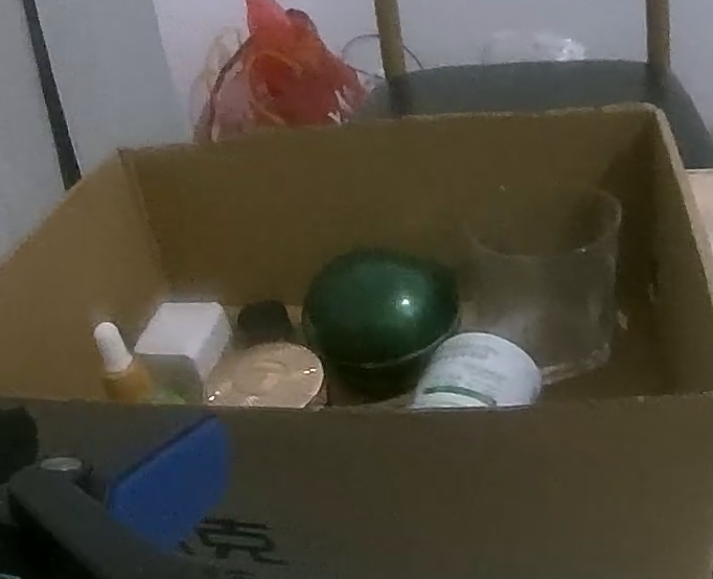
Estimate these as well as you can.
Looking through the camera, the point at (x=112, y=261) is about 43.1 centimetres away.
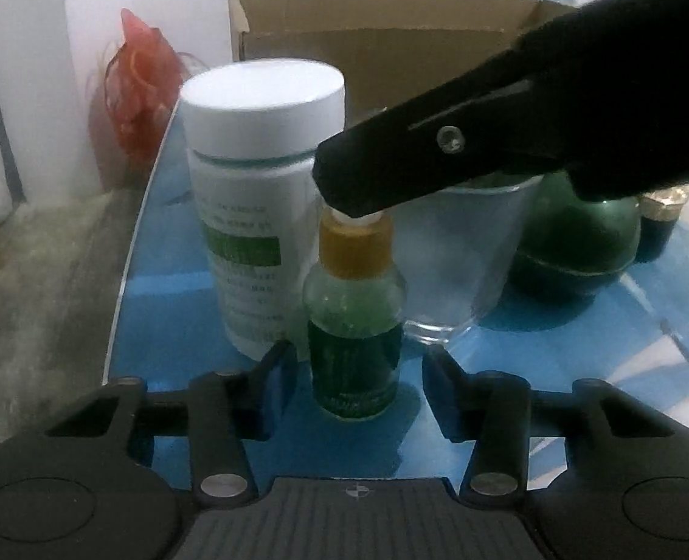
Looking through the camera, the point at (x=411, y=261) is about 15.6 centimetres away.
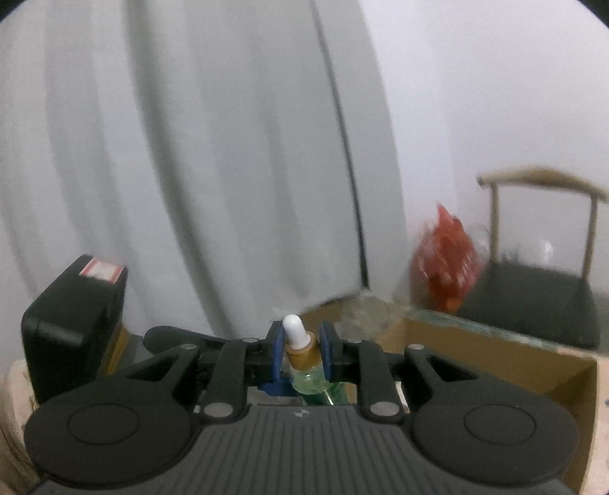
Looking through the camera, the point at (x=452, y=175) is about 145.5 centimetres away.
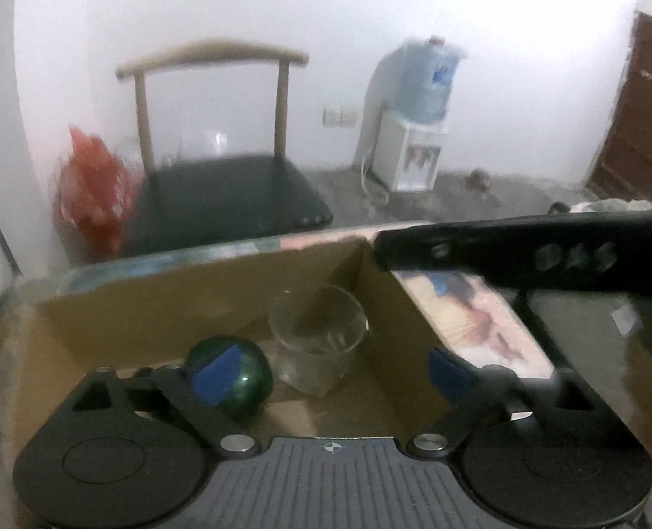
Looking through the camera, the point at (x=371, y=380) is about 30.1 centimetres away.
